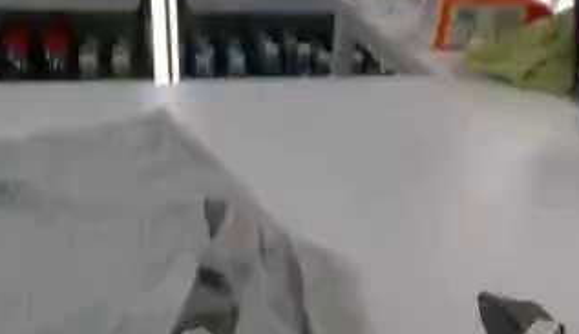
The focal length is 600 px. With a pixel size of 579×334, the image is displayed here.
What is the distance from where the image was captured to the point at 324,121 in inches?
24.24

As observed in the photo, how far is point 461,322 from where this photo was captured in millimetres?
367

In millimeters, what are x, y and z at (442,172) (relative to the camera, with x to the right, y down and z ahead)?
(141, 5, 536)

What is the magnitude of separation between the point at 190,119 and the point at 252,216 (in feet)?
0.58

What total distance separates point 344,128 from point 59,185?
0.894 ft

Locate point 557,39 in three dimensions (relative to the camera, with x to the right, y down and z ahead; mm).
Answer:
(352, -168, 756)

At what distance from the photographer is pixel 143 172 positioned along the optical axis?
494mm

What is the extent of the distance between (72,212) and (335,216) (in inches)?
7.54

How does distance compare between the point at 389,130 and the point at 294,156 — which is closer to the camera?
the point at 294,156

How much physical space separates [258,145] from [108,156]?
5.16 inches

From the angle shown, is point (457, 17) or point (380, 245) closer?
point (380, 245)

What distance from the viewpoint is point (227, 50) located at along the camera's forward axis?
4.941 feet

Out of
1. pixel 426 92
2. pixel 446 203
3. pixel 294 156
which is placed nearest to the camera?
pixel 446 203

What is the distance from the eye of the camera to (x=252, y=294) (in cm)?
37.4

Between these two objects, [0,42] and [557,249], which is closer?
[557,249]

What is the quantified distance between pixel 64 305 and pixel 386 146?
1.081 ft

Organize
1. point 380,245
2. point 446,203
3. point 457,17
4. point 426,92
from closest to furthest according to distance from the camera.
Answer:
point 380,245, point 446,203, point 426,92, point 457,17

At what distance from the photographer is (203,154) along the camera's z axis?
21.00 inches

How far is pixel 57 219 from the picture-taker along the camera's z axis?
42.9cm

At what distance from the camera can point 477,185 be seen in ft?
1.70

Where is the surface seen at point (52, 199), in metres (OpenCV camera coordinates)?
(-0.171, 0.024, 0.449)

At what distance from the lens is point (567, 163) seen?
0.57m
